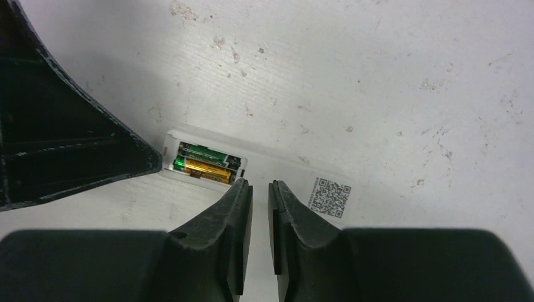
### Looking at this image, is the yellow-gold battery placed to the right or the left of the QR code label?
left

### Assess: is the QR code label too wide for a finger spread of 1 cm? Write 1 for yes and 0 for no.
1

